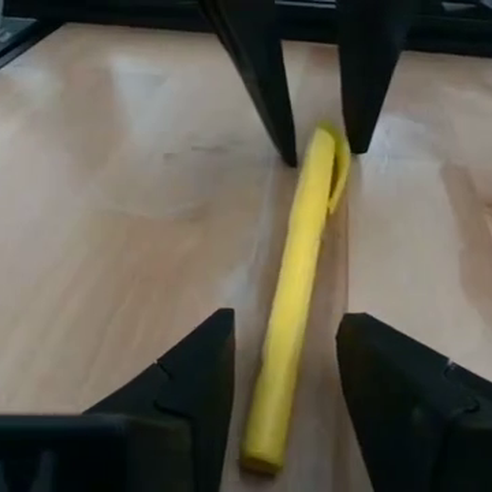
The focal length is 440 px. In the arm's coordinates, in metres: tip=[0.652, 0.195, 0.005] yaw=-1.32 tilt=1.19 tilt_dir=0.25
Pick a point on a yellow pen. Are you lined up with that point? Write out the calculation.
Yellow pen: at (297, 289)
Going straight down, the gripper lands at: (285, 321)
Gap right in the image: about 0.002 m
Gap up in the image: about -0.001 m
Image right, in the arm's axes = (cos(yaw), sin(yaw)) = (cos(-1.32), sin(-1.32)) = (0.248, -0.969)
Image up, in the arm's axes = (-sin(yaw), cos(yaw)) = (0.969, 0.248)
Move = gap right * image right + gap up * image up = 0.002 * (0.248, -0.969) + (-0.001) * (0.969, 0.248) = (0.000, -0.002) m
Goal = tip + move = (0.652, 0.195) + (0.000, -0.002) = (0.652, 0.193) m
Length of the move = sqrt(0.000^2 + (-0.002)^2) = 0.002 m
Lined up (within 0.02 m)? 0.002 < 0.02, so yes
